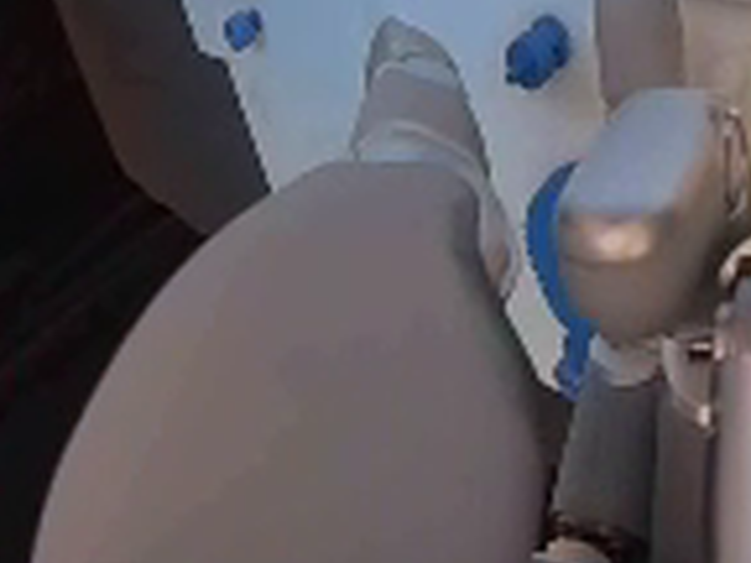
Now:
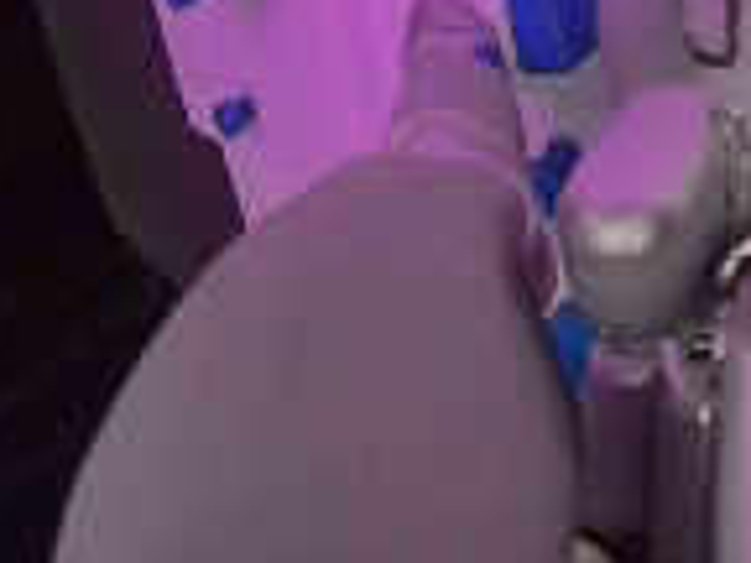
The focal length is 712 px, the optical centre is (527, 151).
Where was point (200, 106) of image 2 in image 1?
[209, 26]
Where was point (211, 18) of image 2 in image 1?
out of view
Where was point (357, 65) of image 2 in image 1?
out of view
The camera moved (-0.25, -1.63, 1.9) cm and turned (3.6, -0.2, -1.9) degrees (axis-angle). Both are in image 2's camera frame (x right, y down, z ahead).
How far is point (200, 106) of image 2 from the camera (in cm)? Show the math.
Same point in image 1: (209, 26)
Lens distortion: too large to triangulate
Depth ≈ 29.6 cm
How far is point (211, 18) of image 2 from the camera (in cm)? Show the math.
Same point in image 1: out of view, so can't triangulate
Depth ≈ 26.3 cm
